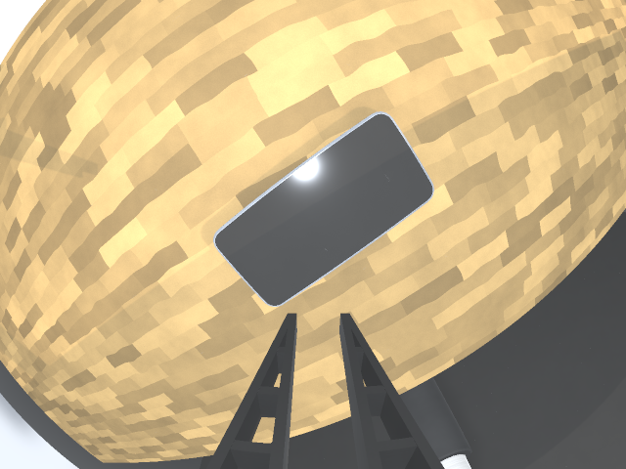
(1) what is distance of the phone at pixel (x=326, y=210) to the camera
Roughly is fine.
Solution: Roughly 189 mm from the viewpoint.
(2) What distance is point (x=394, y=116) from the camera at? Roughly is fine.
Solution: It's about 180 mm away.
(3) distance camera point (x=235, y=378)
Roughly is fine.
Solution: Around 240 mm.
